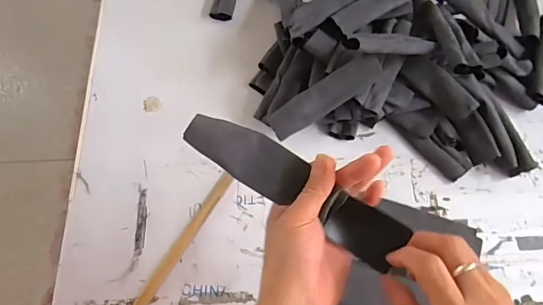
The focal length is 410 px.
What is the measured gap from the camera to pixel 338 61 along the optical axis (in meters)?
0.501

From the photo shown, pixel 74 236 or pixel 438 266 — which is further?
pixel 74 236

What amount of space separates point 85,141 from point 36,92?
3.847ft

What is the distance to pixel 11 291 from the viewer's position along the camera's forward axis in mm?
1273

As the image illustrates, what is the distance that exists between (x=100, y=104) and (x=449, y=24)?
0.473 metres

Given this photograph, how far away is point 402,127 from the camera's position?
21.04 inches

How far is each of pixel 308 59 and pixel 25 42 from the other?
144.9 centimetres

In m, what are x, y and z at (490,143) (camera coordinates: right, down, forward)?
(0.275, -0.011, 0.509)

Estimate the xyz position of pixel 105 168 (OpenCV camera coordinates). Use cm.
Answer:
(-21.1, 2.0, 51.5)

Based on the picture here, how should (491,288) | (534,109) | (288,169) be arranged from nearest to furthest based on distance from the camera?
(491,288) < (288,169) < (534,109)

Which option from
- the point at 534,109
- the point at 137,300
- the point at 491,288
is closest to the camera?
the point at 491,288

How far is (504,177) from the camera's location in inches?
20.68

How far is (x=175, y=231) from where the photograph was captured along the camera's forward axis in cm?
48.8

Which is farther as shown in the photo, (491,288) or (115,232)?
(115,232)

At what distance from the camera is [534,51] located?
56.9 cm

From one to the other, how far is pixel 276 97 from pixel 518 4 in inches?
16.05

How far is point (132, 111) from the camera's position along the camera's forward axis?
0.555m

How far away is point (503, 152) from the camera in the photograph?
50.9 cm

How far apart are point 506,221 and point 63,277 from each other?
533mm

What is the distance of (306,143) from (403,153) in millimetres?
128

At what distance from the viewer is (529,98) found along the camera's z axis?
55.0 centimetres

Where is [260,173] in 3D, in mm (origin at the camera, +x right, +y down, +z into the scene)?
(-9, 17, 338)

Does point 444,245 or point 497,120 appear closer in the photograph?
point 444,245
